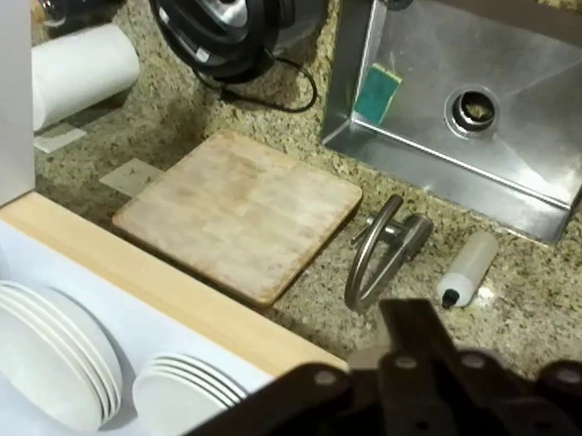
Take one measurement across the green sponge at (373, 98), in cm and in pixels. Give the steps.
Real size ≈ 11.0 cm
Endpoints: (364, 117), (388, 71)
Size in pixels = √((388 − 364)² + (117 − 71)²) = 52 px
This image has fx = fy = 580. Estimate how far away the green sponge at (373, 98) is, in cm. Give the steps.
Depth = focal length × real size ÷ size in pixels = 580 × 11.0 ÷ 52 = 122.7 cm
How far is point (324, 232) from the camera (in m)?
1.12
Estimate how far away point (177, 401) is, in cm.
68.2
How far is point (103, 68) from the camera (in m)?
1.30
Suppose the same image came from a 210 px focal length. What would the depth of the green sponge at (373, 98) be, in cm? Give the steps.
Depth = focal length × real size ÷ size in pixels = 210 × 11.0 ÷ 52 = 44.4 cm
